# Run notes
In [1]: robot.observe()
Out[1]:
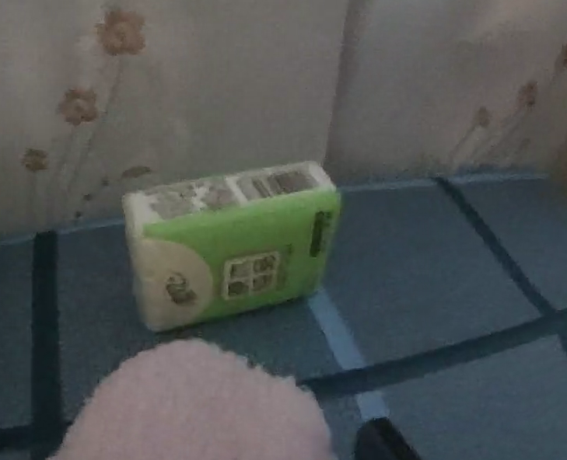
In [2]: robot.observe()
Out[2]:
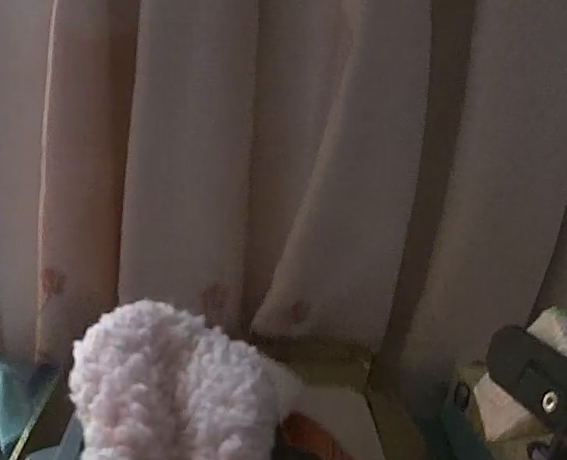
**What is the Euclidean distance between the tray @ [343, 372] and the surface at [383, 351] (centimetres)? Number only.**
3.1

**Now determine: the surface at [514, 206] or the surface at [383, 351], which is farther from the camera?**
surface at [383, 351]

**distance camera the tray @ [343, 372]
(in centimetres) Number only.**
30.7

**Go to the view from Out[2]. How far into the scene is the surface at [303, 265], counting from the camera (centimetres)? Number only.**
27.5

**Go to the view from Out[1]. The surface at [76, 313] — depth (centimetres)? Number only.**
17.3

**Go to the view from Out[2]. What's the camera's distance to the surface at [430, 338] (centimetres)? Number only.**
30.5

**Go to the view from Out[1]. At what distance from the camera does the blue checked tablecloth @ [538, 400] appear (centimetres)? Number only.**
17.3

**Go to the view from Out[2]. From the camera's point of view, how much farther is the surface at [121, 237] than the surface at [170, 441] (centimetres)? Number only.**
18.2

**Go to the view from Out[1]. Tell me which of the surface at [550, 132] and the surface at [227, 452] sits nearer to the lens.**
surface at [227, 452]

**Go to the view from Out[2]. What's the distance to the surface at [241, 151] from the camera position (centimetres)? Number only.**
26.7

